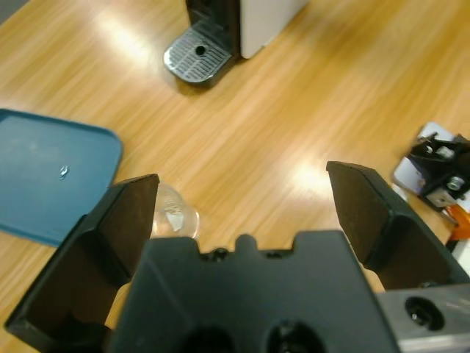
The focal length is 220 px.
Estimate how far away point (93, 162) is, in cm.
31.1
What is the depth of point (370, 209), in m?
0.082
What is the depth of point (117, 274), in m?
0.083
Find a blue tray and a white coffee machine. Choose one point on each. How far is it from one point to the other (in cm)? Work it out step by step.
Blue tray: at (59, 165), depth ≈ 31.0 cm
White coffee machine: at (229, 29), depth ≈ 28.3 cm
Gap across the image ≈ 30.0 cm
Depth gap = 31.0 − 28.3 = 2.7 cm
Distance = √(gap across the image² + depth gap²) = √(30.0² + 2.7²) = 30.1 cm
